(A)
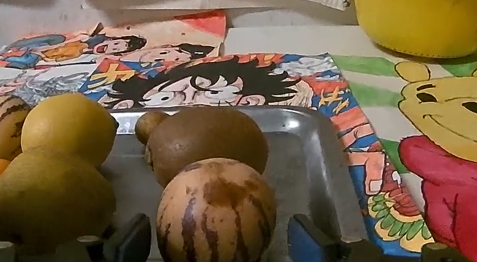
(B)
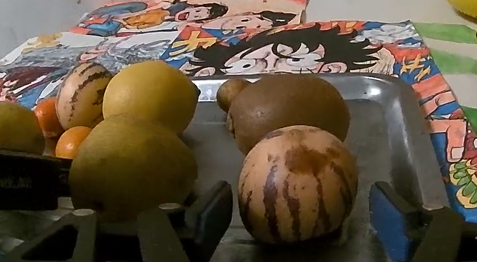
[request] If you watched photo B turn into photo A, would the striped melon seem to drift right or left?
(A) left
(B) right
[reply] (A)
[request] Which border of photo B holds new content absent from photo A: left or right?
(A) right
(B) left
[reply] (B)
